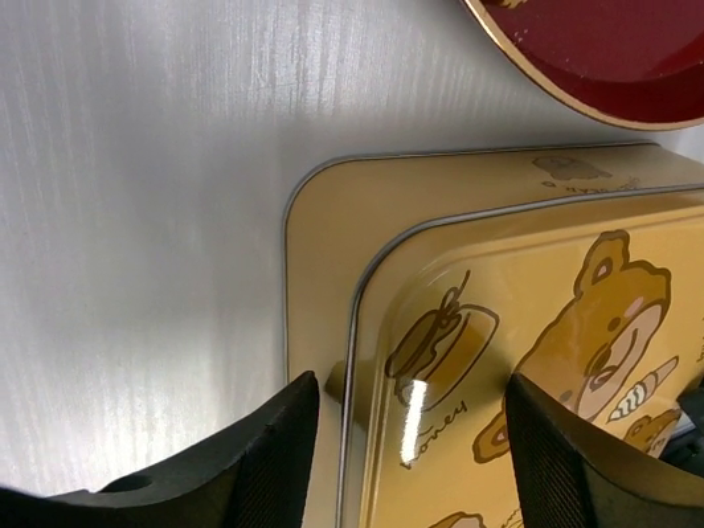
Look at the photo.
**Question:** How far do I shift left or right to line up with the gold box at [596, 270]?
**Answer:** 51mm right

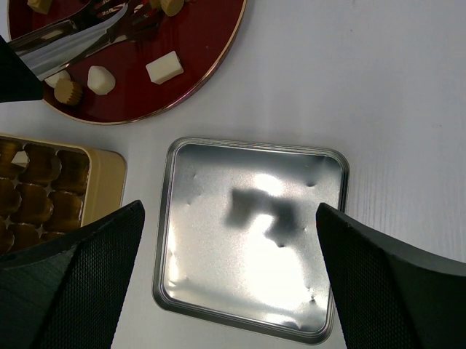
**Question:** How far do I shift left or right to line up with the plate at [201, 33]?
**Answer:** 35mm left

